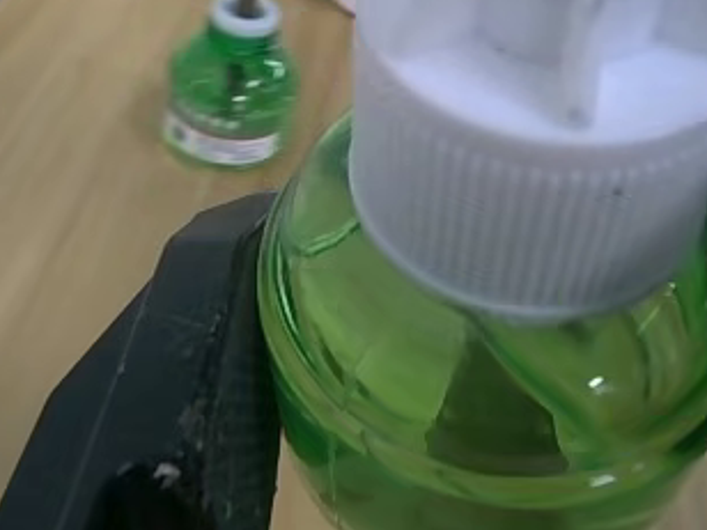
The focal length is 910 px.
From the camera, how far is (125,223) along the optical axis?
0.986 feet

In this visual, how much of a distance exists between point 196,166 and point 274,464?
25.2 cm

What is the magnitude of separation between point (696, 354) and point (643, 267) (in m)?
0.01

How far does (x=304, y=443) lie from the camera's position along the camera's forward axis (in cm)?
7.8

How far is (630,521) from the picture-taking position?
77mm

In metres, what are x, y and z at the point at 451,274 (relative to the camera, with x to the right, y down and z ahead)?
(0.007, 0.001, 0.063)

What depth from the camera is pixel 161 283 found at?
2.93 inches

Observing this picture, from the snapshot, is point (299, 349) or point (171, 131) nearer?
point (299, 349)

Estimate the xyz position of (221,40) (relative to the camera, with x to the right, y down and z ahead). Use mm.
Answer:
(-43, -72, 289)

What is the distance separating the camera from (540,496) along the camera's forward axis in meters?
0.07

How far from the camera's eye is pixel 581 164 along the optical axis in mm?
55

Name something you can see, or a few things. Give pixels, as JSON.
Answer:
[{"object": "new green bottle", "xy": [508, 386]}]

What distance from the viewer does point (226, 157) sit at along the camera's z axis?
0.31 meters

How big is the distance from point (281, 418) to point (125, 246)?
0.23 meters

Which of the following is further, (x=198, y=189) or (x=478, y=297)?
(x=198, y=189)

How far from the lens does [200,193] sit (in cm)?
31.4
